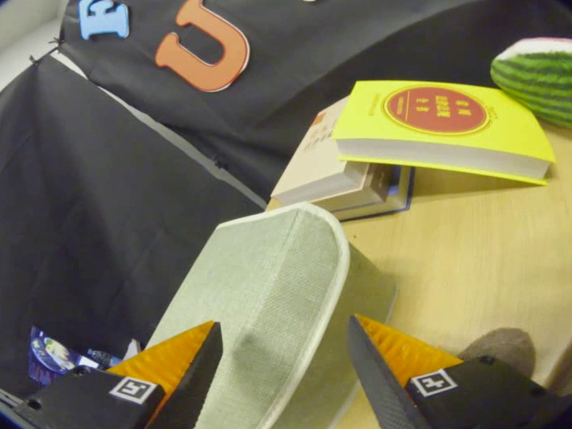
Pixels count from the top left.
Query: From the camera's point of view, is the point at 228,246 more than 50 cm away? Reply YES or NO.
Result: NO
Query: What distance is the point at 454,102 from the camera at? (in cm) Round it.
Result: 25
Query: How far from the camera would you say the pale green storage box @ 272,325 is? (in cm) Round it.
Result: 16
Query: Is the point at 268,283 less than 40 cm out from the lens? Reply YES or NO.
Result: YES
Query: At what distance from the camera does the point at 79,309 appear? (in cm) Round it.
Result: 73
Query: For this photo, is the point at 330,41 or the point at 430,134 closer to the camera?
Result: point at 430,134
